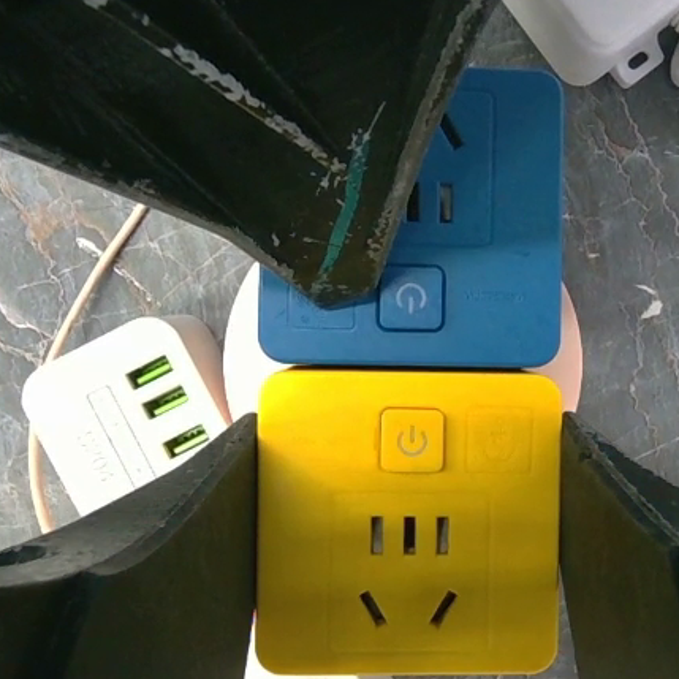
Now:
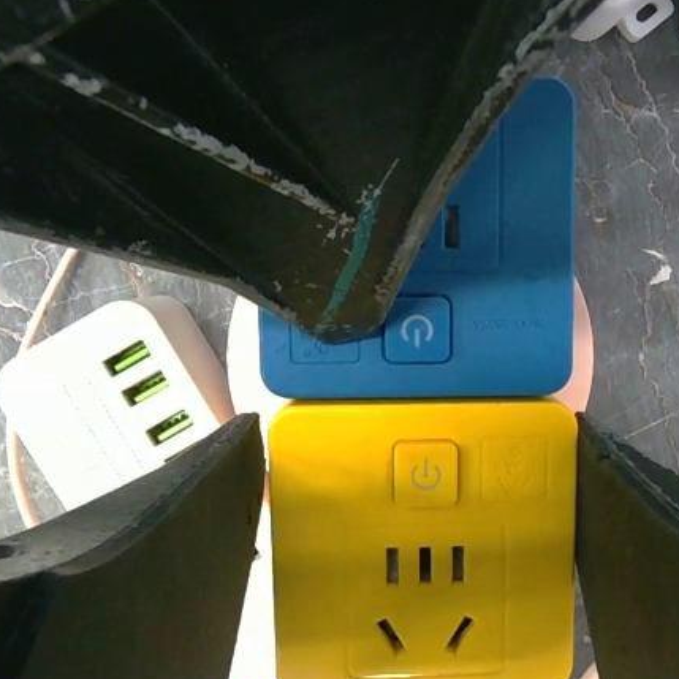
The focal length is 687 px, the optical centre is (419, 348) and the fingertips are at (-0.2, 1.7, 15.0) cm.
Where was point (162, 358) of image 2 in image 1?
[182, 372]
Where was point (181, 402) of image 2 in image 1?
[198, 417]
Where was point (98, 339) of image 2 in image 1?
[123, 352]
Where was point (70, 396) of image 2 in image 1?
[92, 406]
